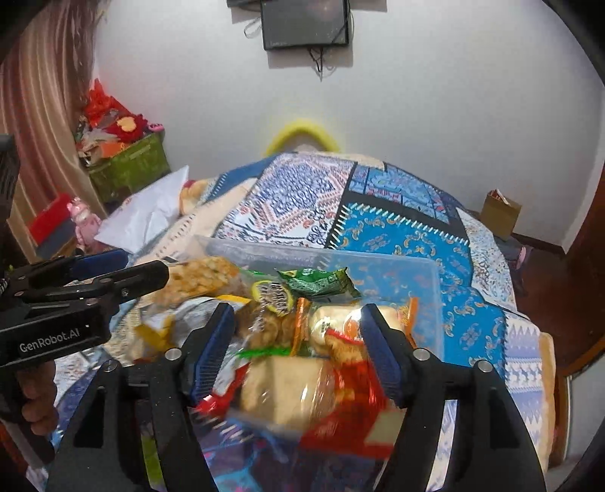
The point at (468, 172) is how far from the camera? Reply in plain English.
The point at (468, 172) appears at a camera distance of 0.971 m.
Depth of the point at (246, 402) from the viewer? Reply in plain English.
The point at (246, 402) sits 0.148 m from the camera.
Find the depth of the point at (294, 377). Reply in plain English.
From where the picture was taken, the point at (294, 377) is about 0.150 m away.
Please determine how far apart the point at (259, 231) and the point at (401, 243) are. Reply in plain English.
The distance from the point at (259, 231) to the point at (401, 243) is 0.212 m.
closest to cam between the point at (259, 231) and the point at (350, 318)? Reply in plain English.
Between the point at (259, 231) and the point at (350, 318), the one more in the foreground is the point at (350, 318).
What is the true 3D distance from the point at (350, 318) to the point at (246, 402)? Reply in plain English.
The real-world distance between the point at (350, 318) and the point at (246, 402) is approximately 0.104 m.
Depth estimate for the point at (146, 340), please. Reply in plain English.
In camera coordinates, the point at (146, 340) has a depth of 0.150 m.
